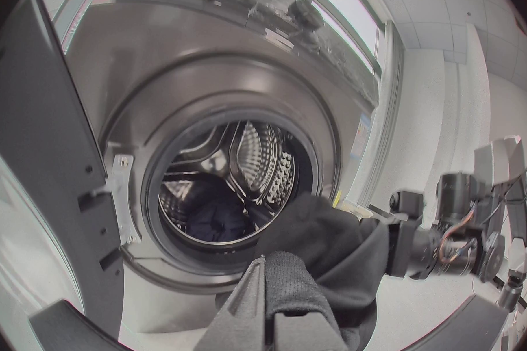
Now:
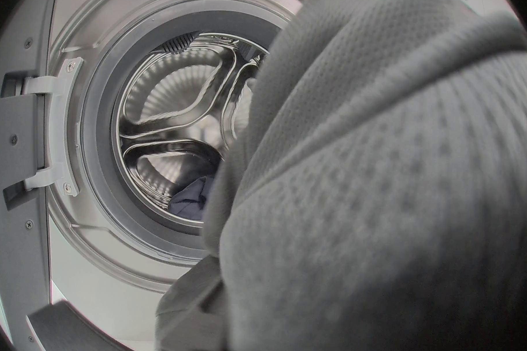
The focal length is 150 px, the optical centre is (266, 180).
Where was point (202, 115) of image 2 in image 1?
[211, 153]
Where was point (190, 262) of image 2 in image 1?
[214, 273]
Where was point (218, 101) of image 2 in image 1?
[225, 139]
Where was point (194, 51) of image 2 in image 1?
hidden
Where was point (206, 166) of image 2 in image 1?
[212, 188]
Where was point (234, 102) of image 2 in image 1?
[238, 138]
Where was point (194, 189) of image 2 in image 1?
[208, 215]
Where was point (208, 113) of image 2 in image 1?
[217, 150]
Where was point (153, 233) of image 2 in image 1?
[193, 258]
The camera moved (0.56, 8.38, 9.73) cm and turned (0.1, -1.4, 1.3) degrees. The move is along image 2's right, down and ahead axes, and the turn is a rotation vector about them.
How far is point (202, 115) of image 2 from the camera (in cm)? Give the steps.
In image 1: (211, 153)
Lens distortion: too large to triangulate
Estimated depth ≈ 34.8 cm
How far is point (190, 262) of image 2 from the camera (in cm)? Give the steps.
In image 1: (214, 273)
Lens distortion: too large to triangulate
Estimated depth ≈ 17.0 cm
